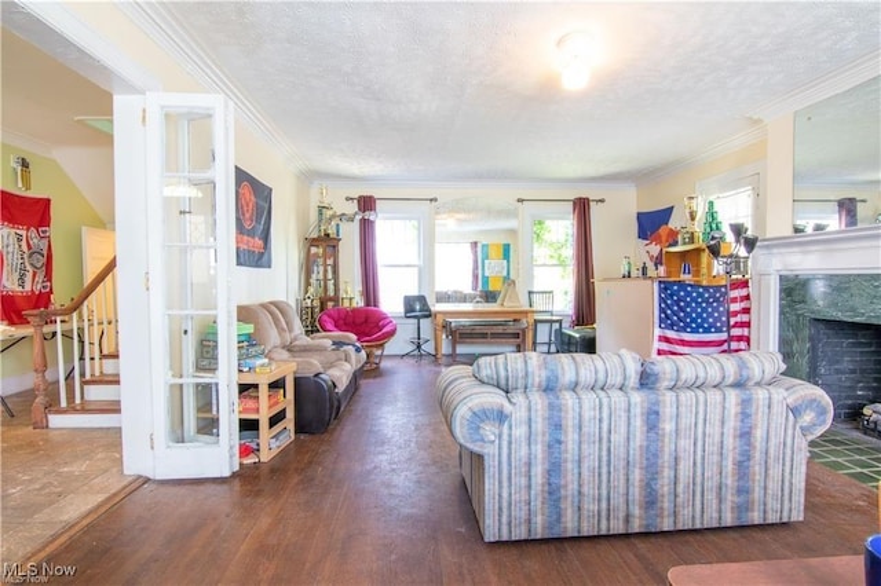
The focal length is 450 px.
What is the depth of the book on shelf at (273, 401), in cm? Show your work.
Opposite edges: (238, 399), (284, 399)
True span ≈ 30.0 cm
Span in the image = 284 − 238 = 46 px
Distance from the camera = focal length × true span ÷ span in the image = 450 × 30.0 ÷ 46 = 293.5 cm
